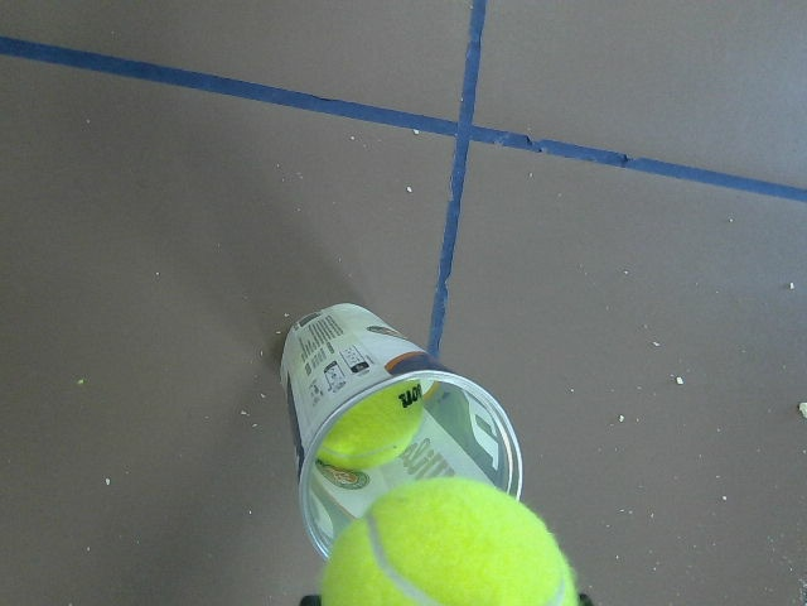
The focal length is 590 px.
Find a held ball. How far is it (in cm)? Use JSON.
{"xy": [441, 547], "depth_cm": 14.7}
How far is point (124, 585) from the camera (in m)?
0.38
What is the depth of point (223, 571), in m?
0.40
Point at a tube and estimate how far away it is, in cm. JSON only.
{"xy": [330, 369], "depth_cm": 23.3}
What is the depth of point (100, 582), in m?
0.38
